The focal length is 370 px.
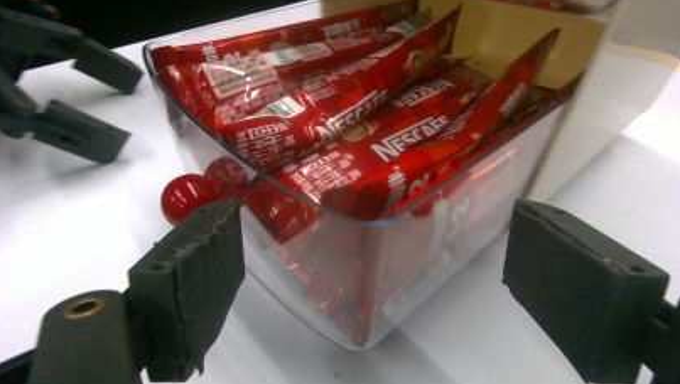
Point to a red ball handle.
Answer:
[186,196]

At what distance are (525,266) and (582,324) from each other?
0.72 inches

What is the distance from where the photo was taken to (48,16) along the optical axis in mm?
240

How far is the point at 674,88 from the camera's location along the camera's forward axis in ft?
0.904

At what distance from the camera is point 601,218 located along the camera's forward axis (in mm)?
181

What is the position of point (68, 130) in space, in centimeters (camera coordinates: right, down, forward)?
(-14.1, -3.2, 18.8)

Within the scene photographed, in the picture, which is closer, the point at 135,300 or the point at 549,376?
the point at 135,300

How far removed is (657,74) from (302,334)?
0.200m

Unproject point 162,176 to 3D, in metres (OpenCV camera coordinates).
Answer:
(-0.099, -0.009, 0.205)

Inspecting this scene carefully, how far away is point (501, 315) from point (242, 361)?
101mm

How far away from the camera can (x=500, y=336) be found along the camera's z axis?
5.43 inches

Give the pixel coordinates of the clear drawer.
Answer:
(380, 270)

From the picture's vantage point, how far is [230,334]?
0.455 feet

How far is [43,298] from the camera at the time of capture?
149mm

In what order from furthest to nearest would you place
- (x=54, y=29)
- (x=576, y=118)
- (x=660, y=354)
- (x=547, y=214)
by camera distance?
(x=54, y=29) > (x=576, y=118) > (x=547, y=214) > (x=660, y=354)

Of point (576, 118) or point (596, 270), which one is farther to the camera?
point (576, 118)

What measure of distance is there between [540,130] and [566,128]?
27 mm

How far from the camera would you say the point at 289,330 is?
5.49 inches

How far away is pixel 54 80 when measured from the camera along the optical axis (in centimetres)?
28.5
